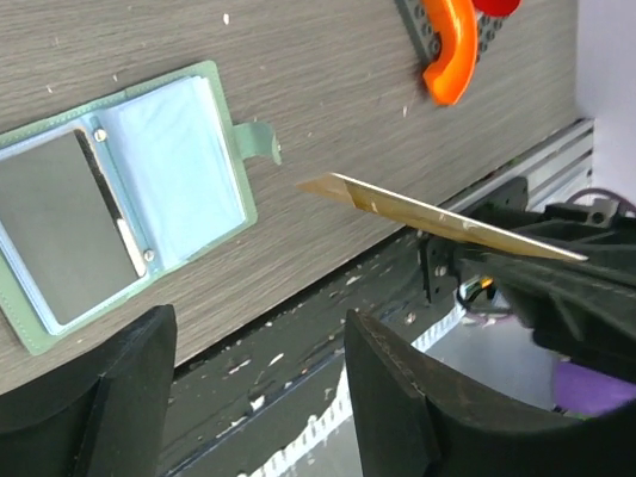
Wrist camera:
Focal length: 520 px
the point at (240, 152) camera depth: 12.6 inches.
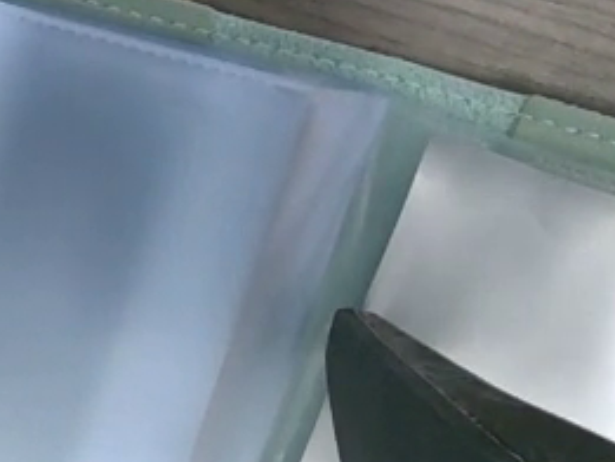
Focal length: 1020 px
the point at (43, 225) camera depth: 5.4 inches.
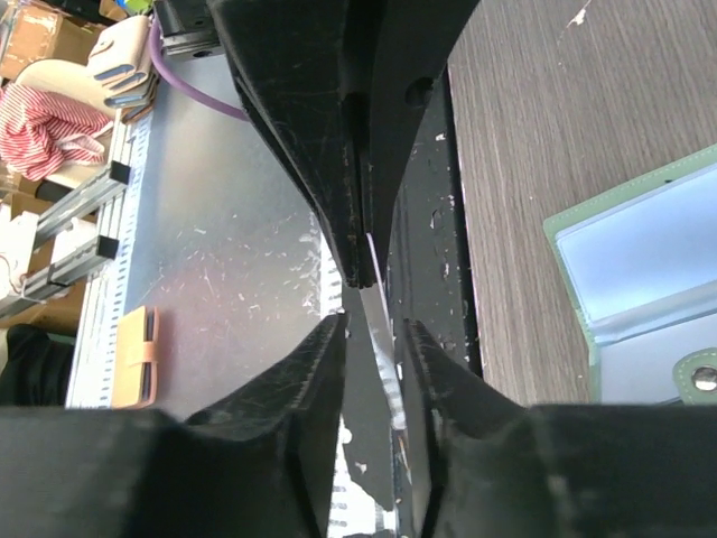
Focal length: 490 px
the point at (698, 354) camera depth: 6.8 inches.
